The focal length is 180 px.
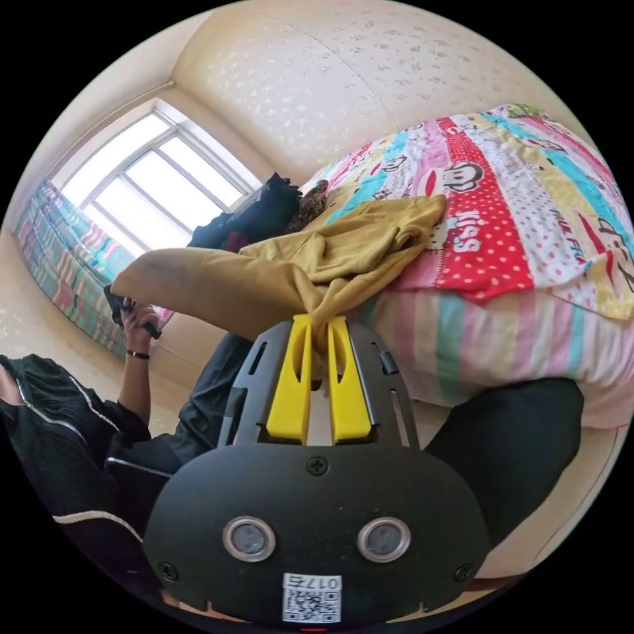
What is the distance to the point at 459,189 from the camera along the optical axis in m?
0.273

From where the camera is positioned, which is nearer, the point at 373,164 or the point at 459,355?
the point at 459,355

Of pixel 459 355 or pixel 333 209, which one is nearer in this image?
pixel 459 355

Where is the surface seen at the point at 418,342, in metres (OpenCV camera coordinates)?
(0.136, 0.025, 0.227)

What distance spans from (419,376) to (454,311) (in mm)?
108

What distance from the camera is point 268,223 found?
682mm

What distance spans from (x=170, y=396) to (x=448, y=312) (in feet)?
6.007

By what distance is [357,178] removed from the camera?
0.662 m

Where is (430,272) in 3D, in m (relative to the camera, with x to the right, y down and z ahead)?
(0.156, -0.071, 0.223)

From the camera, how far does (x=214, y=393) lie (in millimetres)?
427

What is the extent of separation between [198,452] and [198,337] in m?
1.466

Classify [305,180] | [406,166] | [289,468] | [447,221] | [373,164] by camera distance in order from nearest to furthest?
[289,468] → [447,221] → [406,166] → [373,164] → [305,180]

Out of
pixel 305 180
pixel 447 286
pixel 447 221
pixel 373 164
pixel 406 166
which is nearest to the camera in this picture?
pixel 447 286

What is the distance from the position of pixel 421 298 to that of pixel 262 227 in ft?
2.293

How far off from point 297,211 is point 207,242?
407mm

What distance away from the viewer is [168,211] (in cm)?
128.8

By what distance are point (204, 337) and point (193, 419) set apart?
1.388 meters

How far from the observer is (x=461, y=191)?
0.880ft

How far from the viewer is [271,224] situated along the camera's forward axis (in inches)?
27.17

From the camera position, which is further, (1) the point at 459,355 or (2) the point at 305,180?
(2) the point at 305,180

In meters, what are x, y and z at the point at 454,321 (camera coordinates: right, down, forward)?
(0.166, -0.002, 0.189)

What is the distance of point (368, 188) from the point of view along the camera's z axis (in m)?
0.558

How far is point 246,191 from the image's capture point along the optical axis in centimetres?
181.8
